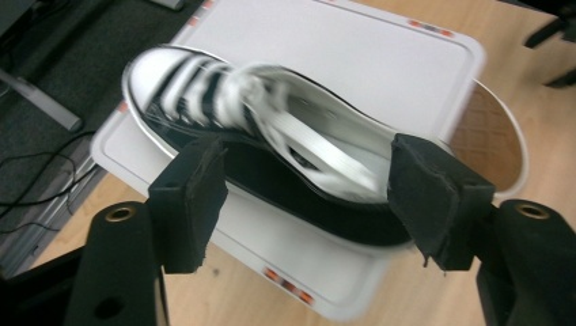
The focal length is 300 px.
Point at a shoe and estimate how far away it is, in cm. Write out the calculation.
Location: (283, 121)
Endpoints: (248, 190), (305, 76)
Apparent size = √((305 − 248)² + (190 − 76)²) = 127 px
Physical size ≈ 7.8 cm
Distance from the camera = focal length × physical size / apparent size = 300 × 7.8 / 127 = 18.4 cm
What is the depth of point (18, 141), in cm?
137.2
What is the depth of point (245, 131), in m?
0.183
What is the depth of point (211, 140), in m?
0.100
